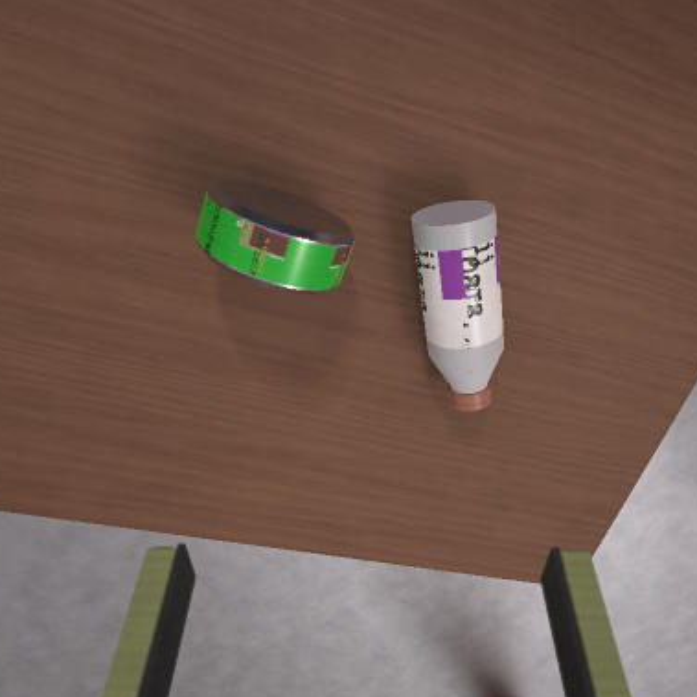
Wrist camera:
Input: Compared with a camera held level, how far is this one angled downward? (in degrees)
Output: 64°
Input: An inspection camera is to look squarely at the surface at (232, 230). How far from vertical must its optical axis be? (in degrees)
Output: 36°
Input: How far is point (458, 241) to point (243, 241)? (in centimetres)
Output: 12.5 cm
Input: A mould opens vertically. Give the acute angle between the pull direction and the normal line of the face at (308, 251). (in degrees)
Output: 20°
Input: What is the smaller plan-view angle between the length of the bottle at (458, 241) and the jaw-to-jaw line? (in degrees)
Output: 80°
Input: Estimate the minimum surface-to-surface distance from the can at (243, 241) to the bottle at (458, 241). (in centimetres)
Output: 3.9 cm
